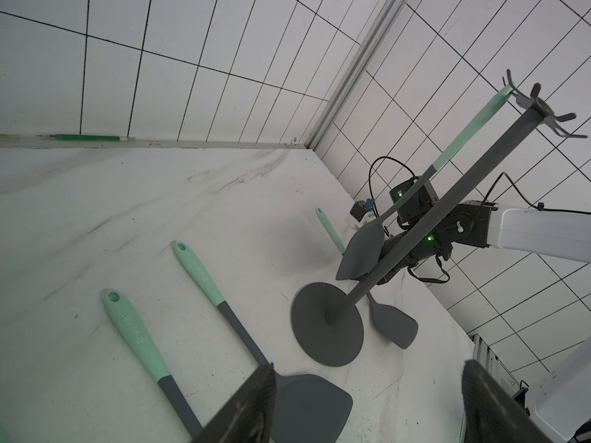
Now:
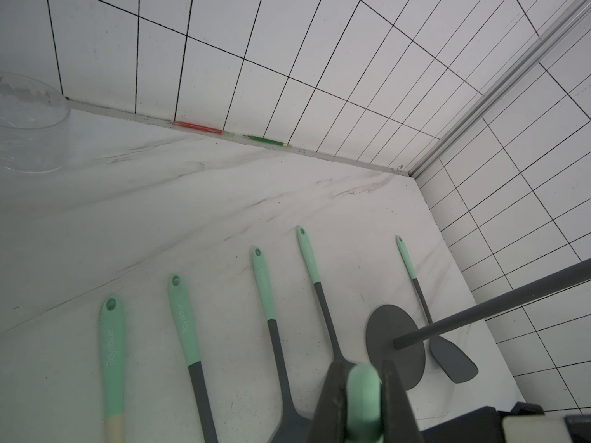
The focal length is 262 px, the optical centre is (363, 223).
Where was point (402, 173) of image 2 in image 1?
[298, 146]
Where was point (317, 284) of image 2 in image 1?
[222, 305]
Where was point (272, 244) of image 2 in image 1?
[138, 278]
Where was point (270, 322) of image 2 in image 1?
[162, 382]
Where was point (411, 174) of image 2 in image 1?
[307, 145]
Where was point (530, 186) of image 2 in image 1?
[424, 133]
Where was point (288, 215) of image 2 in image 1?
[155, 231]
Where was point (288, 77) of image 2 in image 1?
[89, 37]
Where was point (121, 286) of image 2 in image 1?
out of view
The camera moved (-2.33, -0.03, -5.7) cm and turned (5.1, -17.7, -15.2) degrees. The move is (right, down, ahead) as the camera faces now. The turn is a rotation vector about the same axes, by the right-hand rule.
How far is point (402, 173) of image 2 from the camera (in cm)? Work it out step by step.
Match in image 1: (298, 146)
Lens distortion: small
With the camera's turn undone = (298, 146) rotated by (-5.1, 17.7, 15.2) degrees = (398, 169)
Parallax in x = 398 - 402 = -4 px, too small to triangulate
Depth ≈ 88.8 cm
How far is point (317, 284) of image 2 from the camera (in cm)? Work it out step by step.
Match in image 1: (222, 305)
Lens distortion: small
With the camera's turn undone = (222, 305) rotated by (-5.1, 17.7, 15.2) degrees = (294, 293)
Parallax in x = 294 - 317 = -23 px
Pixels from centre = 294 - 363 = -69 px
Depth = (focal length * move right - pixels from centre * move ahead) / parallax = (262 * (-2.33) - (-69) * (-5.7)) / (-23) = (-610.46 - 393.3) / (-23) = -1003.76 / (-23) = 43.6 cm
